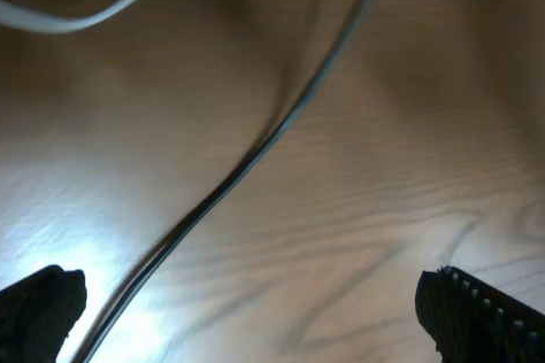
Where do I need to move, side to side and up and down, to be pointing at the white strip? 82 mm to the left; 55 mm up
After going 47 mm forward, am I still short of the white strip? Yes
